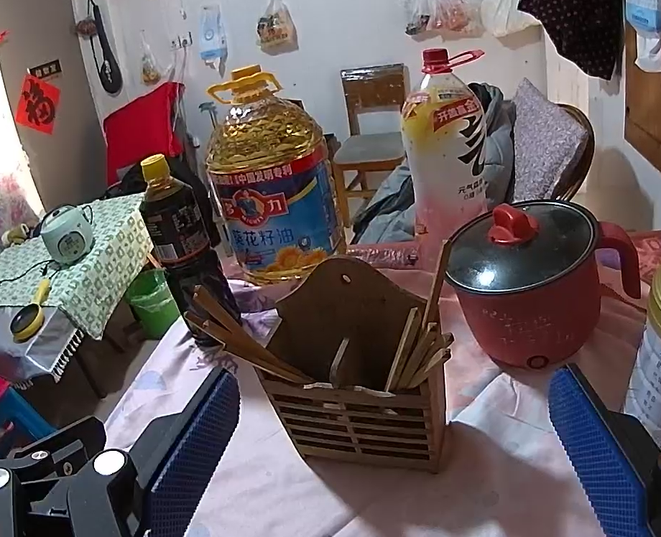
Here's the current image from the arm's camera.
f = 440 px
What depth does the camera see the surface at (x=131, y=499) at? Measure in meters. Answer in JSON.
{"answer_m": 0.079}

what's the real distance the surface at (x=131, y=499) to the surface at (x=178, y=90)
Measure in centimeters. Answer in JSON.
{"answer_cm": 296.2}

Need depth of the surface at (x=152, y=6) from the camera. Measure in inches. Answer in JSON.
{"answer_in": 93.3}

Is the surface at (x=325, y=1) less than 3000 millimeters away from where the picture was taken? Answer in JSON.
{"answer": true}

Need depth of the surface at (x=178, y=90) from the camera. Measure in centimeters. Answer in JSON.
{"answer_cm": 260.8}

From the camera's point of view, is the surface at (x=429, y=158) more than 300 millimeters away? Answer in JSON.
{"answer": true}

